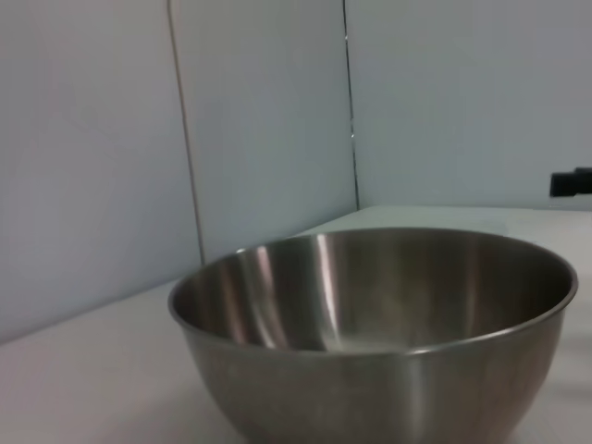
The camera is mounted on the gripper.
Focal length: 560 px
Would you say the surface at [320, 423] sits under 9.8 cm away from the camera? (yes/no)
No.
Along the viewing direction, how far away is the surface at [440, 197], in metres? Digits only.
0.947
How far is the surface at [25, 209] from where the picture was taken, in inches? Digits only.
20.8
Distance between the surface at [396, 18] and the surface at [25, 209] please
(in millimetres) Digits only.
633
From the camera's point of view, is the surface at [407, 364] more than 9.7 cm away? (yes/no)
Yes.
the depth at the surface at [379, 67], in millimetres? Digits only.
932
